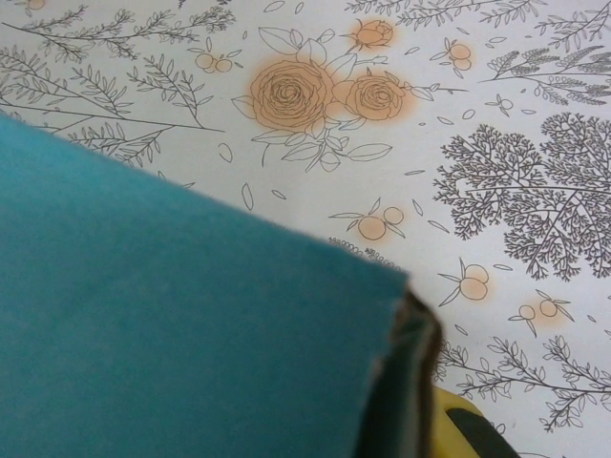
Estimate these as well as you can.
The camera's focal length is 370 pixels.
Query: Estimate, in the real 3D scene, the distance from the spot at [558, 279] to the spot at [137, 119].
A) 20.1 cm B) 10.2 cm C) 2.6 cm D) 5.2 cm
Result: A)
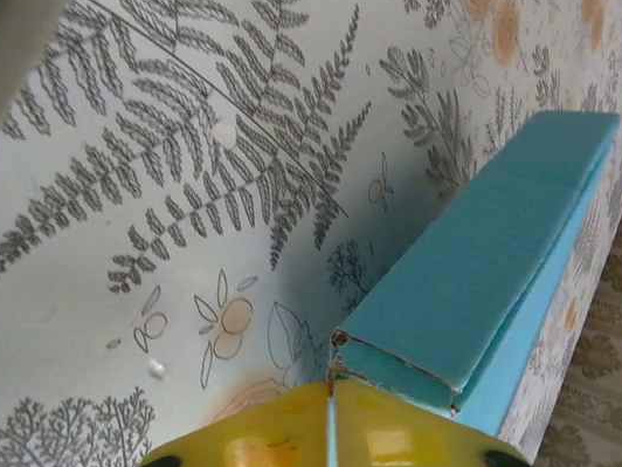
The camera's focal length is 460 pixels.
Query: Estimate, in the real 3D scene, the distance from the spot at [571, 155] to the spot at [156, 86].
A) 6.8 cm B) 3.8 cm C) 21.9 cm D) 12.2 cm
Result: D)
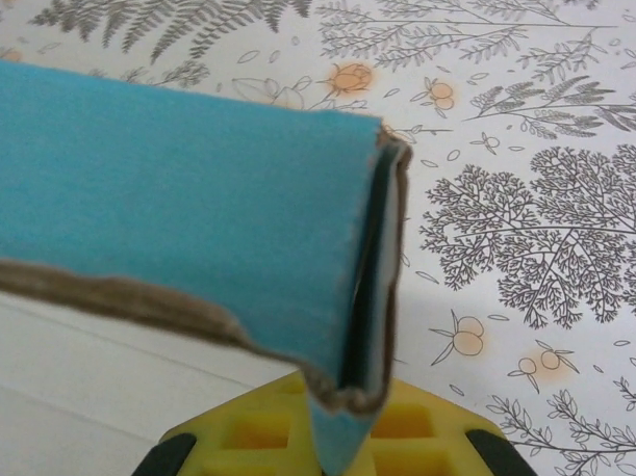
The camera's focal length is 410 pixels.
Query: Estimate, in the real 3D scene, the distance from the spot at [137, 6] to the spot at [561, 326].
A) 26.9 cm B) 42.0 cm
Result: A)
